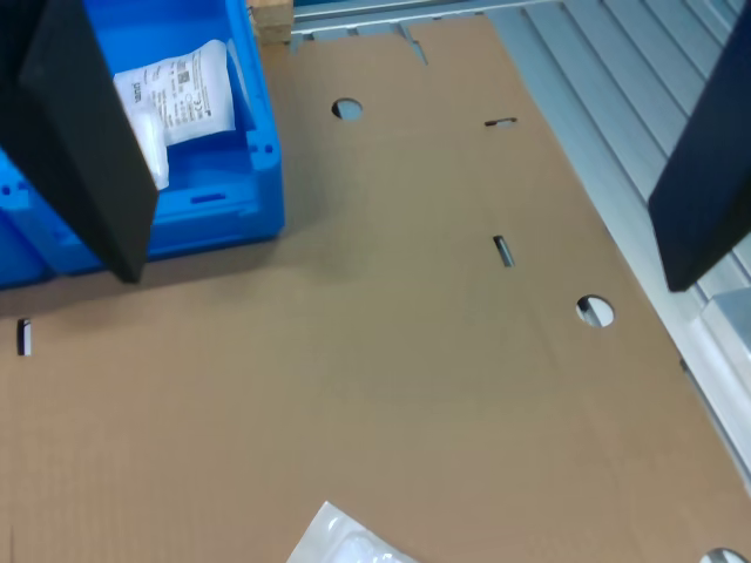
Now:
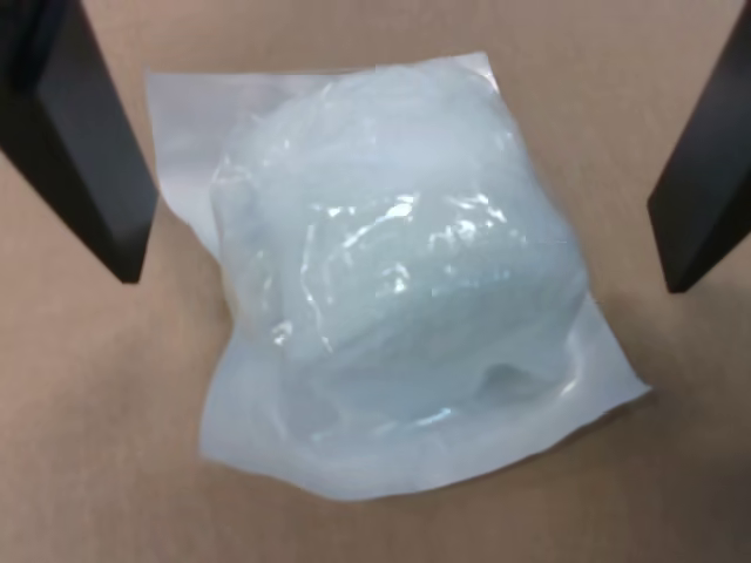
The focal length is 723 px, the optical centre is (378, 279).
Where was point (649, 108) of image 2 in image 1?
[430, 530]
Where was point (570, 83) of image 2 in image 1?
[402, 514]
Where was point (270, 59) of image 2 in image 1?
[282, 489]
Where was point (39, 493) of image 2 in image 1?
out of view
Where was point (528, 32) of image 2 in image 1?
[389, 484]
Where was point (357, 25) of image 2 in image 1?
[319, 473]
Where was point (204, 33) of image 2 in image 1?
[254, 472]
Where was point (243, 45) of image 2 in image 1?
[270, 480]
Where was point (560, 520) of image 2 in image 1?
out of view
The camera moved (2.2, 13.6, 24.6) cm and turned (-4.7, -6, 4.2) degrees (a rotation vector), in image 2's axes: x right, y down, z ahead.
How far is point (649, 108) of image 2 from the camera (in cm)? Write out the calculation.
Same point in image 1: (430, 530)
Lens distortion: small
Corrected for the turn = (430, 530) rotated by (4.7, 6, -4.2) degrees = (521, 461)
Parallax in y = 461 - 108 = 353 px
Pixels from centre = 461 - 279 = 182 px
Depth = (focal length × move down - pixels from centre × move ahead) / parallax = (723 × 13.6 - 182 × 24.6) / 353 = (9832.8 - 4477.2) / 353 = 5355.6 / 353 = 15.2 cm
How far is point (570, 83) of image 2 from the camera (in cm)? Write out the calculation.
Same point in image 1: (402, 514)
Lens distortion: small
Corrected for the turn = (402, 514) rotated by (4.7, 6, -4.2) degrees = (492, 447)
Parallax in y = 447 - 83 = 364 px
Pixels from centre = 447 - 279 = 168 px
Depth = (focal length × move down - pixels from centre × move ahead) / parallax = (723 × 13.6 - 168 × 24.6) / 364 = (9832.8 - 4132.8) / 364 = 5700 / 364 = 15.7 cm
